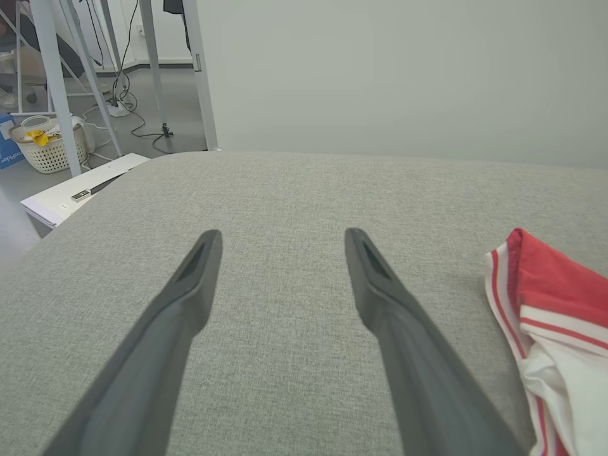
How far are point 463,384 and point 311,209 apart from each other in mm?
251

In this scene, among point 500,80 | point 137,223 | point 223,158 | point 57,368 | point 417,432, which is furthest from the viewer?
point 500,80

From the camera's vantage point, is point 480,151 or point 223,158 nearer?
point 223,158

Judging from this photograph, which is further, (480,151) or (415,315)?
(480,151)

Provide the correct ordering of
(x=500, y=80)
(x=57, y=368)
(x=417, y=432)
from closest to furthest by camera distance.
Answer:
(x=417, y=432), (x=57, y=368), (x=500, y=80)

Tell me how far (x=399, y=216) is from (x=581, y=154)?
1.620ft

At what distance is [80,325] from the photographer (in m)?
0.206

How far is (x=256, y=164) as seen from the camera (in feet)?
1.287

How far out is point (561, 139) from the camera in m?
0.555

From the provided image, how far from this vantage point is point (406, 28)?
462 mm

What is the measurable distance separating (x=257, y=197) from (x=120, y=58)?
106.70 inches

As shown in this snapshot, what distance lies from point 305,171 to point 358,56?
0.814ft

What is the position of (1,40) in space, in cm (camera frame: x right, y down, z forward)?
(-206.2, -128.6, 177.4)

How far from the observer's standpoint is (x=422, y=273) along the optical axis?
244 millimetres

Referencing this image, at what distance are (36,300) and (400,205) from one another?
331 millimetres

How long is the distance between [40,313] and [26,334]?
0.019m

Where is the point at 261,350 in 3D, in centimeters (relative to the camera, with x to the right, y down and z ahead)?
(-2.7, 7.7, 19.5)

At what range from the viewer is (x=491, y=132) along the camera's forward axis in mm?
553

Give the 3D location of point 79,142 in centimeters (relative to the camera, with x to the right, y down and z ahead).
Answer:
(-90.5, -34.7, 113.5)

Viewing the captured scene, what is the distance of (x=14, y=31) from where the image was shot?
1.723 m

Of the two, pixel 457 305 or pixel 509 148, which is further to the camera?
pixel 509 148

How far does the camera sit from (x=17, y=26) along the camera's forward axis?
1.704m

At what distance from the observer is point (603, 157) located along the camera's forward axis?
1.868 ft
